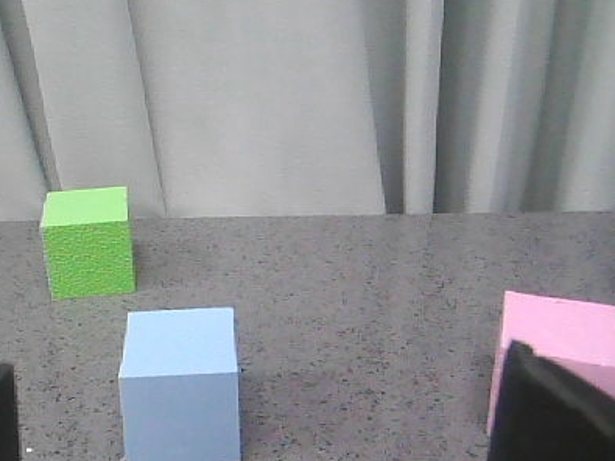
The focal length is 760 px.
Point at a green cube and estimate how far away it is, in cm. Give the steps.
Position in the image: (86, 220)
Edges: (82, 190), (91, 293)
Span in pixels = √((91 − 82)² + (293 − 190)²) = 103 px
Real span ≈ 7.8 cm
Distance from the camera = focal length × real span ÷ span in pixels = 760 × 7.8 ÷ 103 = 57.6 cm
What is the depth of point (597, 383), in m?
0.38
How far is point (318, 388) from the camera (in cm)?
46.2
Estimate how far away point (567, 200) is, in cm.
68.9
